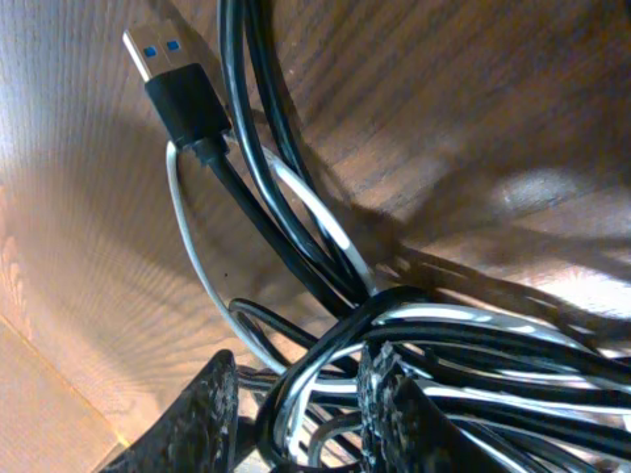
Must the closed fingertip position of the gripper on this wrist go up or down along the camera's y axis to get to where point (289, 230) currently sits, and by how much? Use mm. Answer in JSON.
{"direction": "up", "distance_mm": 36}

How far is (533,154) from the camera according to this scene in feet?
0.253

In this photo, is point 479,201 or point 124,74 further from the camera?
point 124,74

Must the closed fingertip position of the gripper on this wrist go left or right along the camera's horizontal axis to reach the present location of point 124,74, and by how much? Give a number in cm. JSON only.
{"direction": "left", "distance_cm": 5.2}

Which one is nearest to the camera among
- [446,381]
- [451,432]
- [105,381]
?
[451,432]

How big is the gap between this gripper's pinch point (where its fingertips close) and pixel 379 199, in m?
0.049

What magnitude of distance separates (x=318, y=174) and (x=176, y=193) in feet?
0.207

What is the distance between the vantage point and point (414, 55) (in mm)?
78

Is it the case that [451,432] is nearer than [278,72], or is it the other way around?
[451,432]

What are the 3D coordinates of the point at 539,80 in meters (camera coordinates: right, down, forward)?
(0.035, -0.025, 0.070)

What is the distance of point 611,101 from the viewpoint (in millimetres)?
66

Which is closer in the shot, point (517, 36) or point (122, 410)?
point (517, 36)

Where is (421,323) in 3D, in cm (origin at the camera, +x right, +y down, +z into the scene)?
(2.5, 2.1, 10.5)

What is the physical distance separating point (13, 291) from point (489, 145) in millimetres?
613

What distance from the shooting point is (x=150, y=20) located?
0.351ft

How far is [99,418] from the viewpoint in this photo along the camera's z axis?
31.92 inches

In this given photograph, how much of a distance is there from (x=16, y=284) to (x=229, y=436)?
506 millimetres

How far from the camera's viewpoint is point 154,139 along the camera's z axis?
13.9 cm

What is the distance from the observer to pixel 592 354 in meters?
0.088

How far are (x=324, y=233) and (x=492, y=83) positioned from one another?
0.052 metres

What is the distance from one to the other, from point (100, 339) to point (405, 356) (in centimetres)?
36.1

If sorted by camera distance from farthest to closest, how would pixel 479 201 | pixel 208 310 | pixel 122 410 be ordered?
pixel 122 410 → pixel 208 310 → pixel 479 201

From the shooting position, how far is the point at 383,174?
0.097 m

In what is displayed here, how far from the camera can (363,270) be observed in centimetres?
10.9

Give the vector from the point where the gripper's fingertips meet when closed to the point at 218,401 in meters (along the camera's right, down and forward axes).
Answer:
(-0.012, -0.003, -0.015)

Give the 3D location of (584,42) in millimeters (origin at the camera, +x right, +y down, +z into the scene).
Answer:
(39, -28, 64)

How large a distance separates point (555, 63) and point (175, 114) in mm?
74
